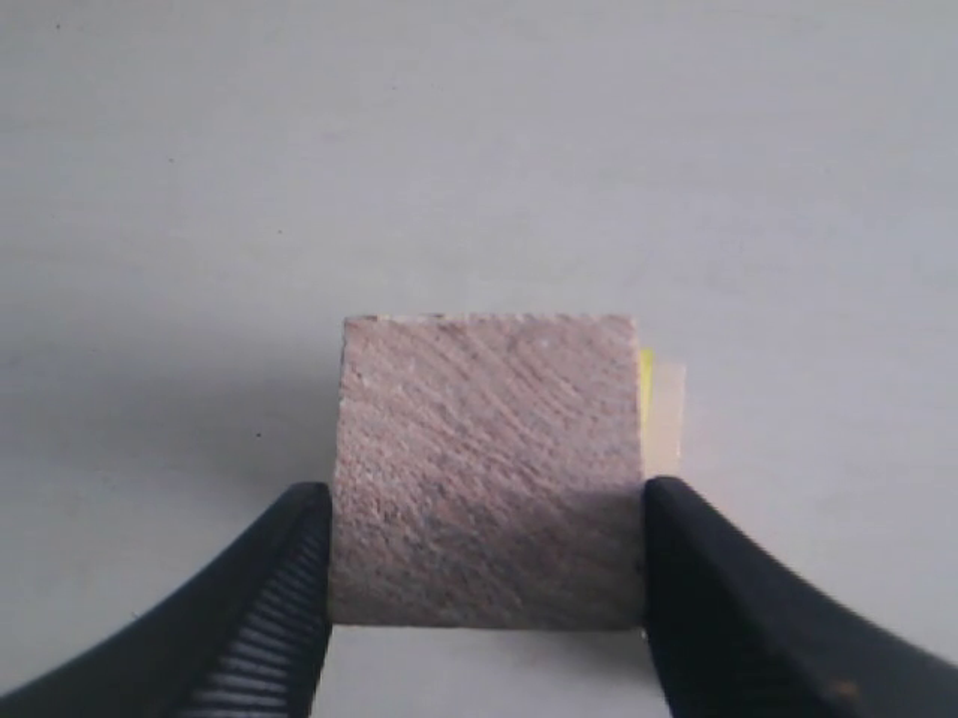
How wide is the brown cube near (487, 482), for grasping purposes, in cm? 4.5 centimeters
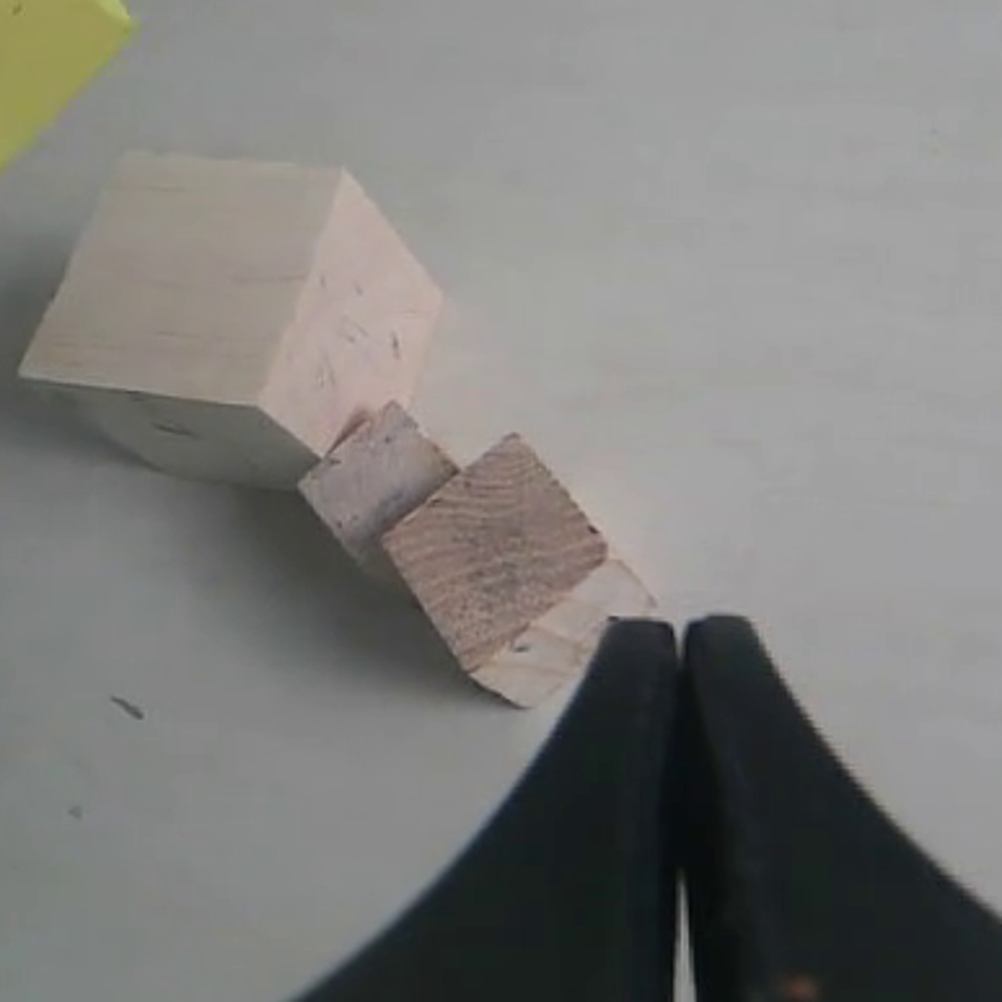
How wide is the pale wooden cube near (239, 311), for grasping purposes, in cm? 10.9 centimeters
